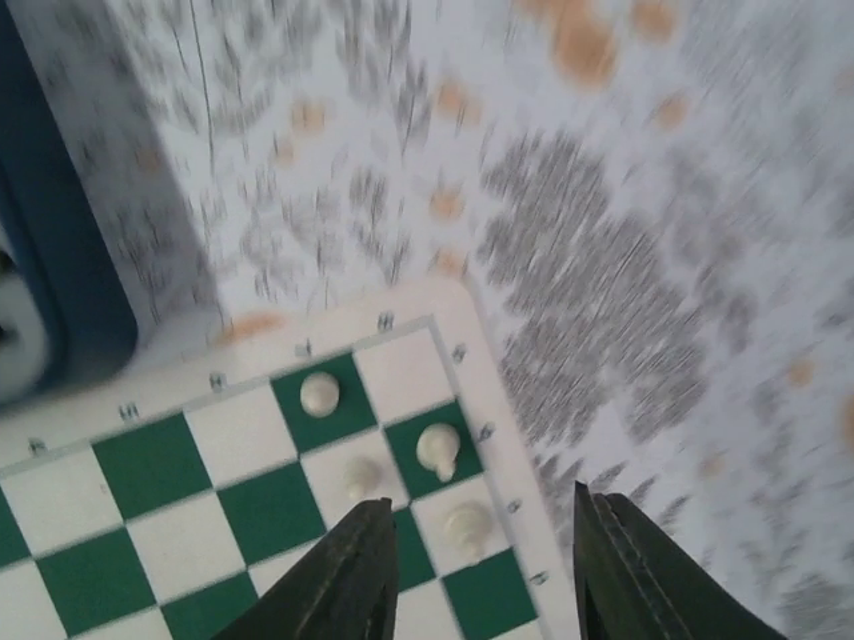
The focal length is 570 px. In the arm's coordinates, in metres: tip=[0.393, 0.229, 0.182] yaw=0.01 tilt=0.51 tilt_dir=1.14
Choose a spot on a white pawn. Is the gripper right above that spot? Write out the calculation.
White pawn: at (437, 450)
Where the gripper would land: (415, 408)
Error right in the image ≈ 0.008 m
Error up in the image ≈ -0.018 m
Image right, in the arm's axes = (cos(yaw), sin(yaw)) = (cos(0.01), sin(0.01)) = (1.000, 0.010)
Image up, in the arm's axes = (-sin(yaw), cos(yaw)) = (-0.010, 1.000)
Move = error right × image right + error up × image up = 0.008 × (1.000, 0.010) + (-0.018) × (-0.010, 1.000) = (0.008, -0.018) m
Goal = tip + move = (0.393, 0.229) + (0.008, -0.018) = (0.401, 0.211) m
Distance to move = √(0.008² + (-0.018)²) = 0.01970 m
Lined up (within 0.02 m)? 0.01970 < 0.02, so yes
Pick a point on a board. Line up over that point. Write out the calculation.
Board: at (122, 507)
Where the gripper would land: (415, 408)
Error right in the image ≈ -0.122 m
Error up in the image ≈ -0.038 m
Image right, in the arm's axes = (cos(yaw), sin(yaw)) = (cos(0.01), sin(0.01)) = (1.000, 0.010)
Image up, in the arm's axes = (-sin(yaw), cos(yaw)) = (-0.010, 1.000)
Move = error right × image right + error up × image up = -0.122 × (1.000, 0.010) + (-0.038) × (-0.010, 1.000) = (-0.122, -0.039) m
Goal = tip + move = (0.393, 0.229) + (-0.122, -0.039) = (0.271, 0.190) m
Distance to move = √((-0.122)² + (-0.039)²) = 0.128 m
Lined up already (within 0.02 m)? 0.128 ≥ 0.02, so no
